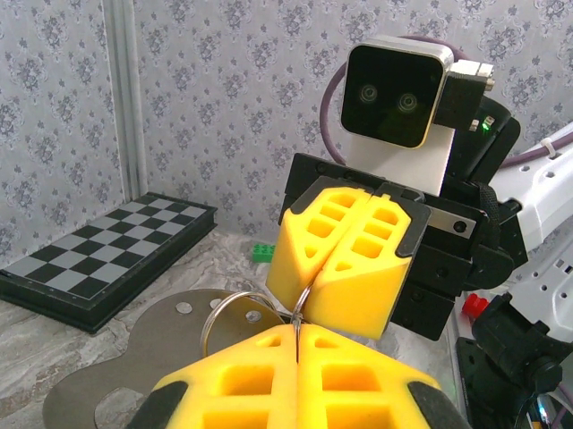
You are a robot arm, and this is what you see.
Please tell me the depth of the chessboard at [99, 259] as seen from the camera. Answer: about 56.5 cm
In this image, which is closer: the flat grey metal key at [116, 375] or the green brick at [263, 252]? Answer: the flat grey metal key
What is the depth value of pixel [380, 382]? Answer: about 6.4 cm
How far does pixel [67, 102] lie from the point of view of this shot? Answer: about 65.7 cm
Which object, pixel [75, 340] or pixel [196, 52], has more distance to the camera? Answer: pixel [196, 52]
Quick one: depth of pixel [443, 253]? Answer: about 16.9 cm
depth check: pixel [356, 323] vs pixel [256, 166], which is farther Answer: pixel [256, 166]
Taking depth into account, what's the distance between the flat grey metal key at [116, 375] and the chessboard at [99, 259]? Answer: about 24.3 cm
